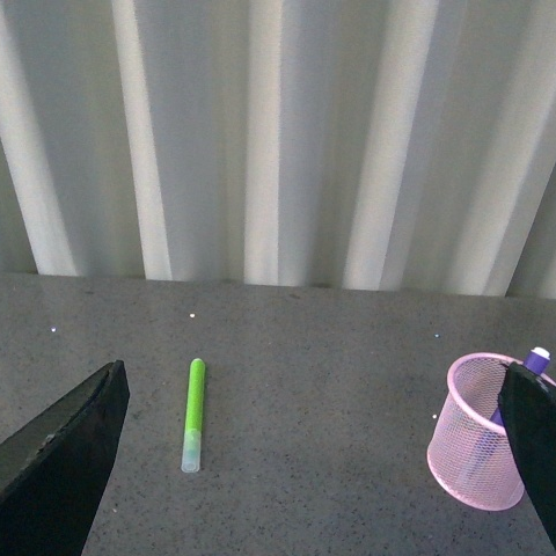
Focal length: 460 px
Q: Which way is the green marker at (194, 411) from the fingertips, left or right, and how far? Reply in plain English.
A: The left/right displacement of the green marker at (194, 411) relative to the tool tip is 3.1 inches to the left.
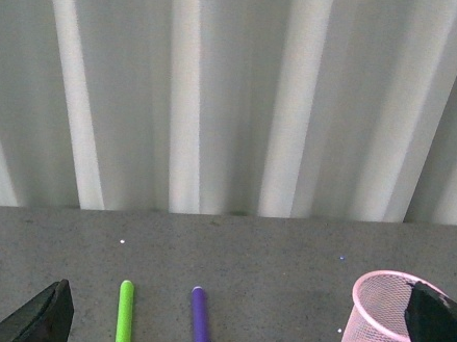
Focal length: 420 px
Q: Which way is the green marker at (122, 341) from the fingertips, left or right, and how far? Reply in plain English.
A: The left/right displacement of the green marker at (122, 341) relative to the tool tip is 3.4 inches to the left.
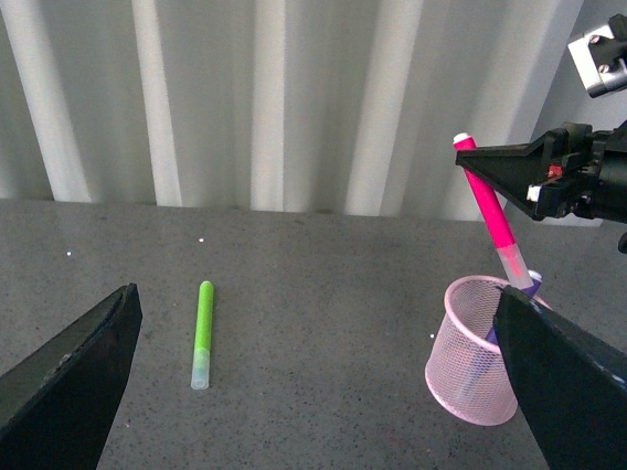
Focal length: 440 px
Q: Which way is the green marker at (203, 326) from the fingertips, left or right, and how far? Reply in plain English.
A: The left/right displacement of the green marker at (203, 326) relative to the tool tip is 3.2 inches to the left.
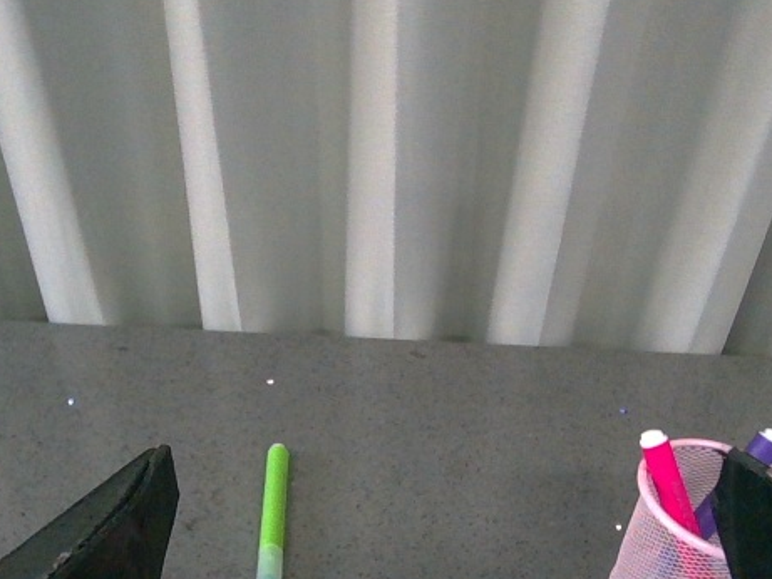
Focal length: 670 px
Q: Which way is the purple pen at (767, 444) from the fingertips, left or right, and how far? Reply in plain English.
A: The left/right displacement of the purple pen at (767, 444) relative to the tool tip is 8.2 inches to the right.
